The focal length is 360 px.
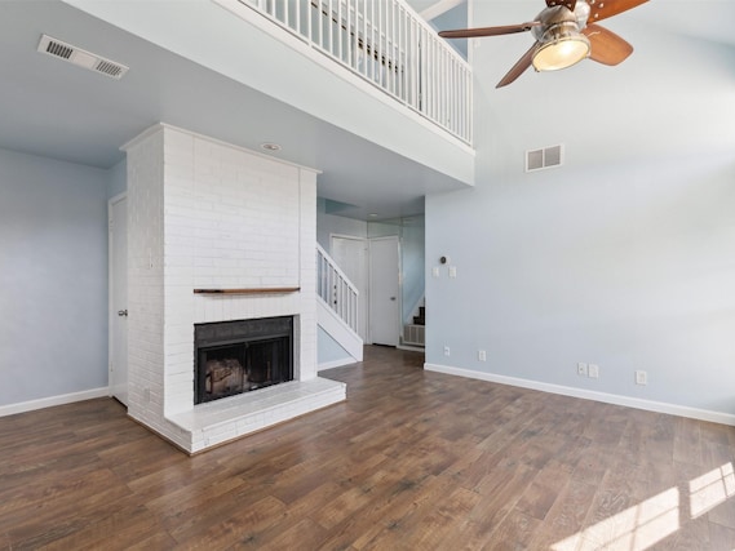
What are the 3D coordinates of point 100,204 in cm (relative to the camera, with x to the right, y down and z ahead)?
(-294, -78, 410)

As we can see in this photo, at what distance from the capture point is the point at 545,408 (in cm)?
359

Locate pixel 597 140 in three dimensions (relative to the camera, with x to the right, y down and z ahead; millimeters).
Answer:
(2449, -1444, 3807)

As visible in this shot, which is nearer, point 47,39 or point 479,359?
point 47,39

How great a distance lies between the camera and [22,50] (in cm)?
197

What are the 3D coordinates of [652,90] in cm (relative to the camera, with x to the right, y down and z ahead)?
(282, -182, 351)

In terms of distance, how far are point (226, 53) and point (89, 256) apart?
3.06m

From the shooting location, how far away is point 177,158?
306 cm

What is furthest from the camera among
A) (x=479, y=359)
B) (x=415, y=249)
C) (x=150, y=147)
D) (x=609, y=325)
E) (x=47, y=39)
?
(x=415, y=249)

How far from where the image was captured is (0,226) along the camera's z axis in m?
3.51

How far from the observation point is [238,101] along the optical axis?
2.50 metres

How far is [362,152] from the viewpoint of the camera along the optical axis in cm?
344

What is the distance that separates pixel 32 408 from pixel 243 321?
219 centimetres

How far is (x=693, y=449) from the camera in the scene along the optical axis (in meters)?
2.69

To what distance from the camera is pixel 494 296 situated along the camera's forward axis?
452 cm

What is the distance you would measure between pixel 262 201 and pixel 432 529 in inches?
121

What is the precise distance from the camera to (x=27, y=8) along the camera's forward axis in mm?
1674

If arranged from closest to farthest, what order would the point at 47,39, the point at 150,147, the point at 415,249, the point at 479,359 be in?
the point at 47,39
the point at 150,147
the point at 479,359
the point at 415,249

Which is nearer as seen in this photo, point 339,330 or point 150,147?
point 150,147

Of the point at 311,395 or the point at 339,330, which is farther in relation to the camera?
the point at 339,330

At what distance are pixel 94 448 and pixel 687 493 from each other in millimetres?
4059

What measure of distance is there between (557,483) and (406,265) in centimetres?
486

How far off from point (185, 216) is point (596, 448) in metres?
3.78
